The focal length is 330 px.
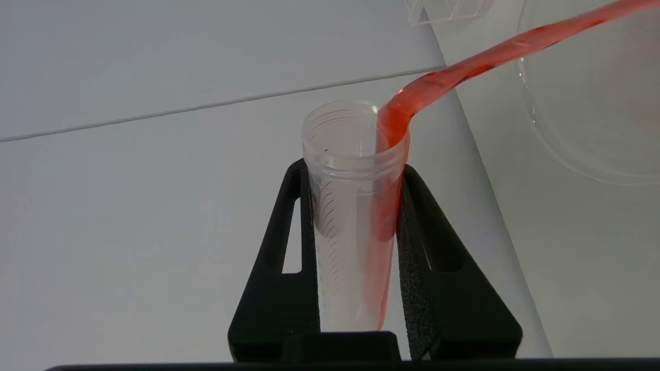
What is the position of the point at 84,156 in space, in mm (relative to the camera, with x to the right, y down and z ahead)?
(-288, -31, 391)

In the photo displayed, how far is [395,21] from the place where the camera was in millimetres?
431

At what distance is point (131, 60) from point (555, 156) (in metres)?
0.480

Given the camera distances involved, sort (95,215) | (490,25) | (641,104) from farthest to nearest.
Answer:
(95,215) → (490,25) → (641,104)

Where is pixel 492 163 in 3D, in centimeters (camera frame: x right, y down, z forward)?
(18.4, -2.2, 36.9)

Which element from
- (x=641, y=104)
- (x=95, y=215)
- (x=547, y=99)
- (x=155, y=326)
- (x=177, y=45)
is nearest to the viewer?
(x=641, y=104)

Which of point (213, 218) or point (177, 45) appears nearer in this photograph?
point (213, 218)

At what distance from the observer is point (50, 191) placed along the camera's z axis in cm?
38.2

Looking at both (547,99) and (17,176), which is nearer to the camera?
(547,99)

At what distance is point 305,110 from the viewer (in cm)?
39.6

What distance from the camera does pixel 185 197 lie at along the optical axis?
37.5 cm

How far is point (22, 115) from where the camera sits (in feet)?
1.320

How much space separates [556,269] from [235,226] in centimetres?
31.6

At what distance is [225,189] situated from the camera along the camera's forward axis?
0.375 meters

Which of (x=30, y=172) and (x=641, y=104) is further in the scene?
(x=30, y=172)

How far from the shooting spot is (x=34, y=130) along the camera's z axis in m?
0.398

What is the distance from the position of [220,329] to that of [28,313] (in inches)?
8.33

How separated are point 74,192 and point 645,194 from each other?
1.711ft

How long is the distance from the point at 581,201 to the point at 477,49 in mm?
178

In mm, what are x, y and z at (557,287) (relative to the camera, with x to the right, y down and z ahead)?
(211, 95, 301)

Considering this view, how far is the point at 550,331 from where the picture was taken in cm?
32.1

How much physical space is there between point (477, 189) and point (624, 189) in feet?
0.500

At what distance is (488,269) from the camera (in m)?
0.342
